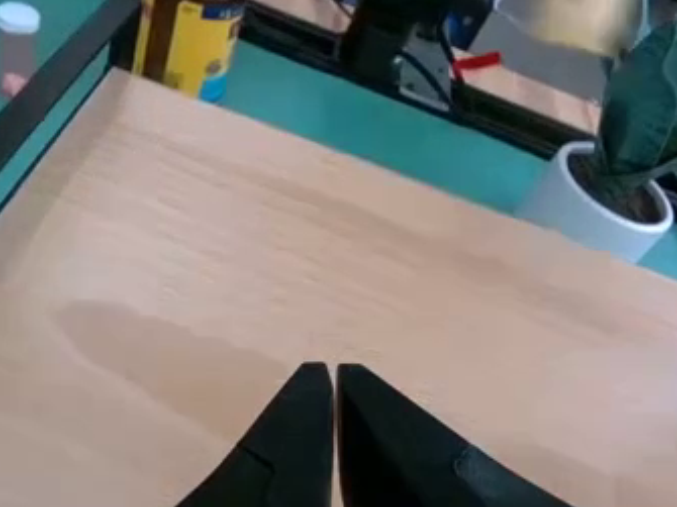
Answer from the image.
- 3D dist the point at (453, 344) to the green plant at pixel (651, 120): 0.304 metres
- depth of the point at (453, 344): 0.225 metres
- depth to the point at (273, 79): 0.571 metres
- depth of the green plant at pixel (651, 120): 0.453 metres
